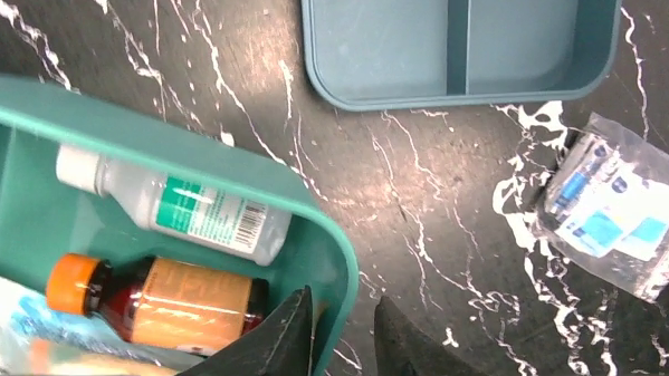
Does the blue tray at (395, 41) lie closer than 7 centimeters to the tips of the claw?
no
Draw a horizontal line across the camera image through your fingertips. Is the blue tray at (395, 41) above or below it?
above
